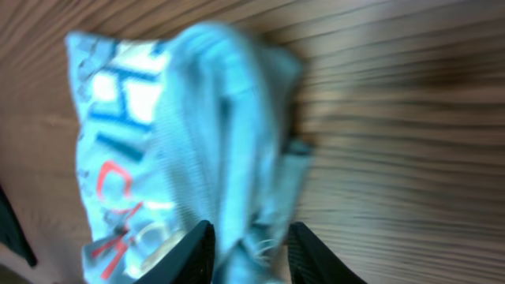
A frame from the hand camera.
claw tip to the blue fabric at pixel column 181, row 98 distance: 7 cm.
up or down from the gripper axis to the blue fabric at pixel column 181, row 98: Up.
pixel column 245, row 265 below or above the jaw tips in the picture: Below.
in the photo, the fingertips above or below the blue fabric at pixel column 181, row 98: Below.
